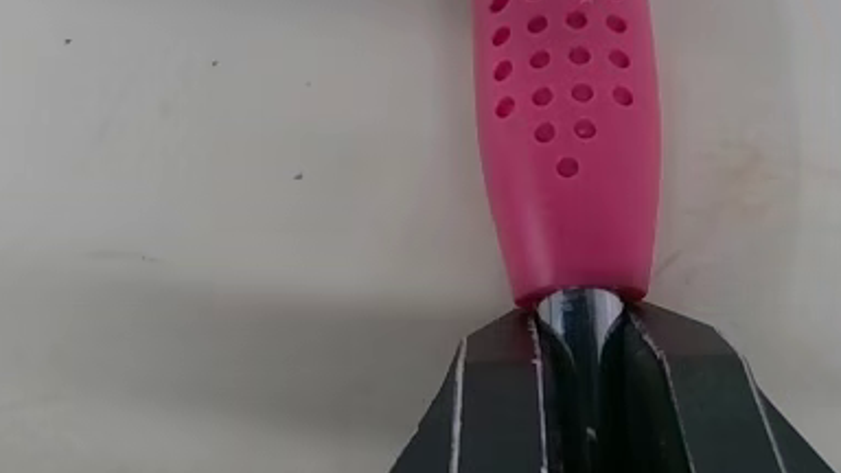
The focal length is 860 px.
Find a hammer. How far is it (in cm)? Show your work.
Location: (566, 22)
Opposite edges: (476, 35), (651, 25)
Size in pixels = √((651 - 476)² + (35 - 25)²) = 175 px
True size ≈ 2.1 cm
Depth = focal length · true size / size in pixels = 860 · 2.1 / 175 = 10.3 cm
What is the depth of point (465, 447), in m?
0.068
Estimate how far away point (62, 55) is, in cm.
11.6
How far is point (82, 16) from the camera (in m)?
0.119
